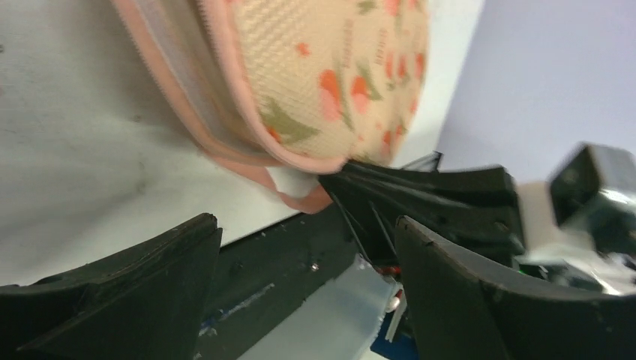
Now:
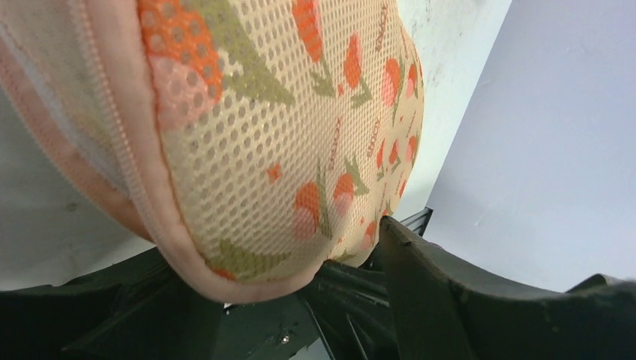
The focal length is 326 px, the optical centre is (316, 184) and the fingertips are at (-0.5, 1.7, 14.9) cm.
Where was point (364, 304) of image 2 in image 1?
[386, 191]
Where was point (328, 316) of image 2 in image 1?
[354, 210]
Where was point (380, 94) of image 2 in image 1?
[384, 3]
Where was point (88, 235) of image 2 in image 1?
[151, 144]
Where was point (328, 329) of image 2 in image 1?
[355, 223]
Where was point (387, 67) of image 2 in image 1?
out of view
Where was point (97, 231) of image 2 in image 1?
[157, 142]
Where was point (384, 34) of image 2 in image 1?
out of view
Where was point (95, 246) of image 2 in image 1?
[157, 155]
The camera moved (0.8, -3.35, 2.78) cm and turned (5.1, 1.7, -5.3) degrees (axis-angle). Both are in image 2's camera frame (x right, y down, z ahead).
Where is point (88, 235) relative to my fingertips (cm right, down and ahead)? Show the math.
Match in image 1: (151, 144)
Lens distortion: small
Without the rotation = (151, 144) rotated by (-5.1, -1.7, 5.3) degrees = (143, 157)
Shift in y = 157 - 235 = -78 px
Pixels from centre = 157 - 184 = -27 px
Depth = (focal length · move down - pixels from centre · move ahead) / shift = (326 · (-3.35) - (-27) · 2.78) / (-78) = (-1092.1 - (-75.06)) / (-78) = -1017.04 / (-78) = 13.0 cm
Right of the camera = (x - centre x) · depth / focal length = (88 - 316) · 13.0 / 326 = -9.1 cm
Down from the camera = (y - centre y) · depth / focal length = (235 - 184) · 13.0 / 326 = 2.0 cm
From the fingertips = (right, down, depth) - fingertips = (-9.1, 2.0, 13.0) - (-0.5, 1.7, 14.9) = (-8.6, 0.3, -1.9) cm
Between the fingers? no
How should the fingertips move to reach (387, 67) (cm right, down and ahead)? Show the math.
Match in image 1: out of view, so can't triangulate
Depth by eye ≈ 17.3 cm
Right of the camera = (x - centre x) · depth / focal length = (387 - 316) · 17.3 / 326 = 3.8 cm
Down from the camera = (y - centre y) · depth / focal length = (67 - 184) · 17.3 / 326 = -6.2 cm
From the fingertips = (right, down, depth) - fingertips = (3.8, -6.2, 17.3) - (-0.5, 1.7, 14.9) = (4.3, -7.9, 2.4) cm
Between the fingers? no
